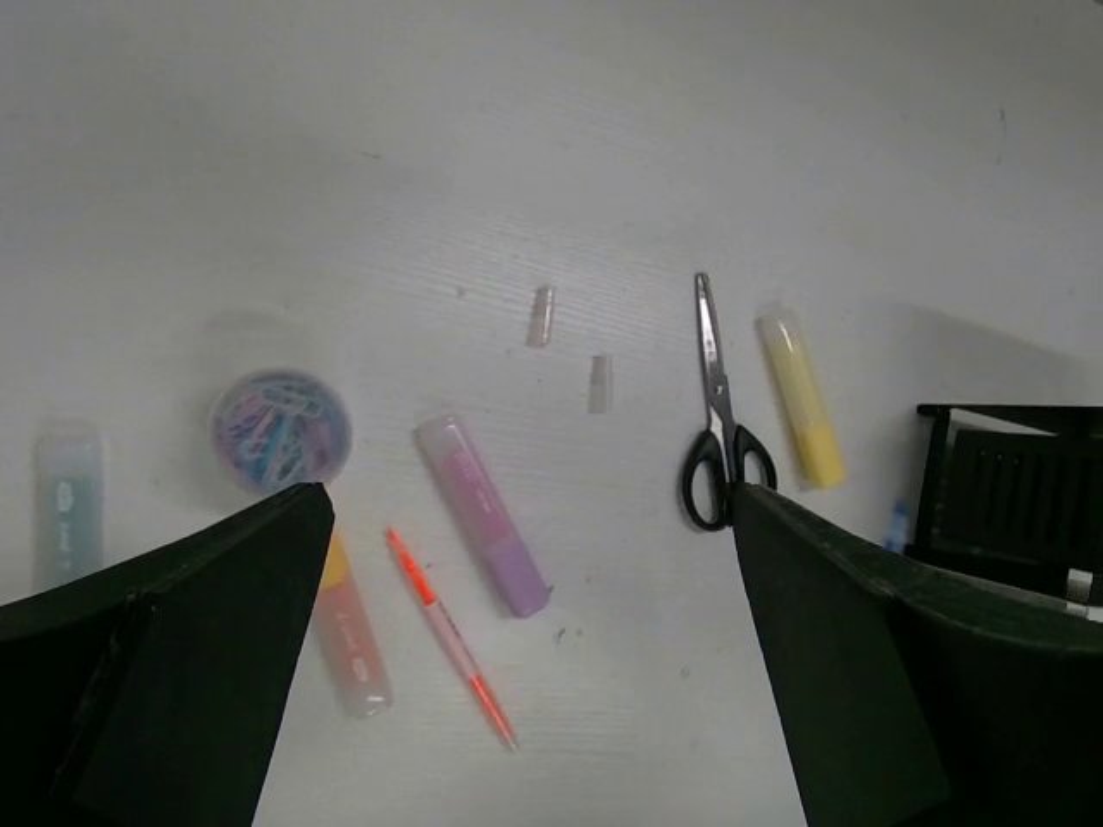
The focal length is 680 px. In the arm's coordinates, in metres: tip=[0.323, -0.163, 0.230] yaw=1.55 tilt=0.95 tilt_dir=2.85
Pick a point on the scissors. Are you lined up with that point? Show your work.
Scissors: pixel (726, 443)
Going straight down, the gripper lands at: (402, 458)
Offset right in the picture ≈ 0.194 m
Offset up in the picture ≈ 0.004 m
Picture right, in the arm's axes = (cos(yaw), sin(yaw)) = (cos(1.55), sin(1.55)) = (0.021, 1.000)
Picture up, in the arm's axes = (-sin(yaw), cos(yaw)) = (-1.000, 0.021)
Move = offset right × picture right + offset up × picture up = 0.194 × (0.021, 1.000) + 0.004 × (-1.000, 0.021) = (0.000, 0.194) m
New position = tip + move = (0.323, -0.163) + (0.000, 0.194) = (0.323, 0.031) m
Length of the move = √(0.000² + 0.194²) = 0.194 m
Lined up (within 0.02 m)? 0.194 ≥ 0.02, so no
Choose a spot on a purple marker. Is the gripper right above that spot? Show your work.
Purple marker: pixel (469, 490)
Going straight down, the gripper lands at: (402, 458)
Offset right in the picture ≈ 0.033 m
Offset up in the picture ≈ -0.017 m
Picture right, in the arm's axes = (cos(yaw), sin(yaw)) = (cos(1.55), sin(1.55)) = (0.021, 1.000)
Picture up, in the arm's axes = (-sin(yaw), cos(yaw)) = (-1.000, 0.021)
Move = offset right × picture right + offset up × picture up = 0.033 × (0.021, 1.000) + (-0.017) × (-1.000, 0.021) = (0.018, 0.033) m
New position = tip + move = (0.323, -0.163) + (0.018, 0.033) = (0.341, -0.130) m
Length of the move = √(0.018² + 0.033²) = 0.038 m
Lined up (within 0.02 m)? 0.038 ≥ 0.02, so no
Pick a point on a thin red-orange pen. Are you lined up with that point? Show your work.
Thin red-orange pen: pixel (442, 624)
Going straight down, the gripper lands at: (402, 458)
Offset right in the picture ≈ 0.019 m
Offset up in the picture ≈ -0.089 m
Picture right, in the arm's axes = (cos(yaw), sin(yaw)) = (cos(1.55), sin(1.55)) = (0.021, 1.000)
Picture up, in the arm's axes = (-sin(yaw), cos(yaw)) = (-1.000, 0.021)
Move = offset right × picture right + offset up × picture up = 0.019 × (0.021, 1.000) + (-0.089) × (-1.000, 0.021) = (0.089, 0.017) m
New position = tip + move = (0.323, -0.163) + (0.089, 0.017) = (0.412, -0.146) m
Length of the move = √(0.089² + 0.017²) = 0.091 m
Lined up (within 0.02 m)? 0.091 ≥ 0.02, so no
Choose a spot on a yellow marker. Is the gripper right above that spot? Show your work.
Yellow marker: pixel (821, 457)
Going straight down, the gripper lands at: (402, 458)
Offset right in the picture ≈ 0.258 m
Offset up in the picture ≈ -0.006 m
Picture right, in the arm's axes = (cos(yaw), sin(yaw)) = (cos(1.55), sin(1.55)) = (0.021, 1.000)
Picture up, in the arm's axes = (-sin(yaw), cos(yaw)) = (-1.000, 0.021)
Move = offset right × picture right + offset up × picture up = 0.258 × (0.021, 1.000) + (-0.006) × (-1.000, 0.021) = (0.011, 0.258) m
New position = tip + move = (0.323, -0.163) + (0.011, 0.258) = (0.334, 0.095) m
Length of the move = √(0.011² + 0.258²) = 0.258 m
Lined up (within 0.02 m)? 0.258 ≥ 0.02, so no
